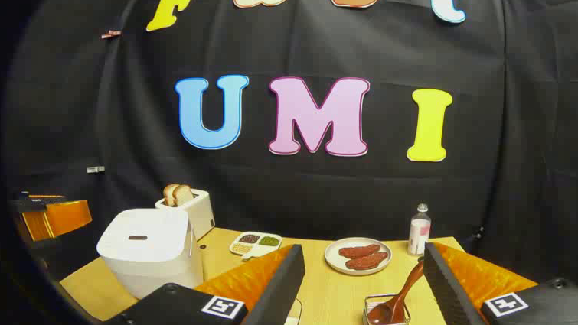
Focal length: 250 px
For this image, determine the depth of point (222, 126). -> Approximately 89.6 centimetres.
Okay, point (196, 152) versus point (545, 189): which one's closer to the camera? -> Point (545, 189) is nearer the lens.
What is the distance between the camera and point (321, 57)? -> Depth: 79.5 centimetres.
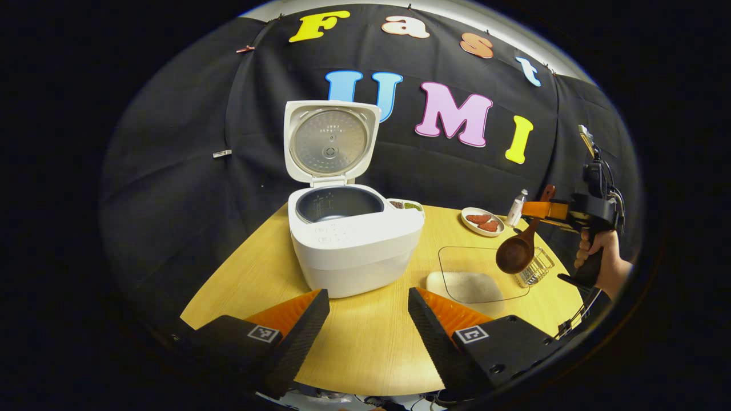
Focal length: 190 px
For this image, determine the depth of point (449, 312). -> Approximately 9.5 centimetres.
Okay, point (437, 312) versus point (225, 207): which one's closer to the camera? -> Point (437, 312) is nearer the lens.
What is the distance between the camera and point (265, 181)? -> Depth: 80.8 centimetres.
